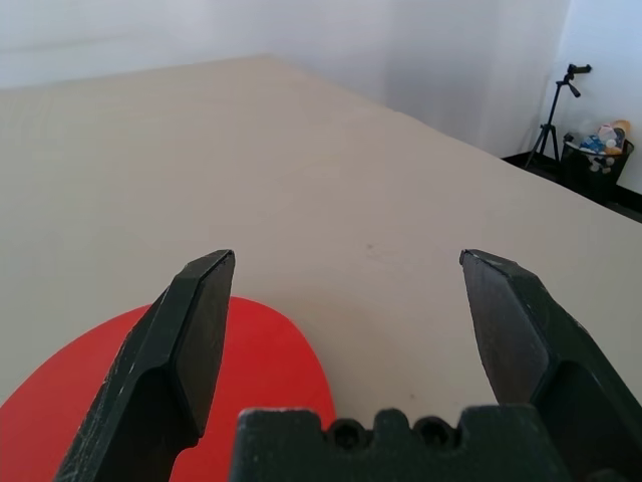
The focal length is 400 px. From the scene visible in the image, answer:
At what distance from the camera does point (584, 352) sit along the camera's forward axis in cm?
7.4

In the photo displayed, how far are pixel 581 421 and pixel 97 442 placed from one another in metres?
0.083

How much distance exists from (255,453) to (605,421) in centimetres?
5.9

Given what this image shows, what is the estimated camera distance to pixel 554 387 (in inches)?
3.03

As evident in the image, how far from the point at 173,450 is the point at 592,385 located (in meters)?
0.081

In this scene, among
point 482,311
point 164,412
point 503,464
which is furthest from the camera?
point 482,311

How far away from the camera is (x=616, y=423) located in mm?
64

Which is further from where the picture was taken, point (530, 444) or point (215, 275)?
point (215, 275)

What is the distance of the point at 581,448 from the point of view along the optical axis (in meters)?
0.072

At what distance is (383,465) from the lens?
0.178 ft

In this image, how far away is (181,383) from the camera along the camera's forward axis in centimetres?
7.6

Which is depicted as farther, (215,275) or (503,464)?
(215,275)

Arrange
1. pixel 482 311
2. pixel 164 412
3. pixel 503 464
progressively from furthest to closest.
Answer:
pixel 482 311, pixel 164 412, pixel 503 464

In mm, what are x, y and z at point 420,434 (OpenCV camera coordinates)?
(16, 30, 60)

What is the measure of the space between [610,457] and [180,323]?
81 mm

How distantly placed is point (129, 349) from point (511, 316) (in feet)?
0.269

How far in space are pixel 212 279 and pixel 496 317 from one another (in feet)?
0.235

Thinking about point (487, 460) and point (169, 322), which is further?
point (169, 322)

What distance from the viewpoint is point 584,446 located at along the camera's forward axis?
0.233 feet

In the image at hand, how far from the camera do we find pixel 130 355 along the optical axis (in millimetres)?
74

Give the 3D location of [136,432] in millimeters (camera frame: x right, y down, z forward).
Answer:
(-30, 33, 67)

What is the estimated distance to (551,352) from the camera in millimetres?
74

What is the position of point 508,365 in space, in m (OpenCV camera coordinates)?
(0.044, 0.029, 0.090)
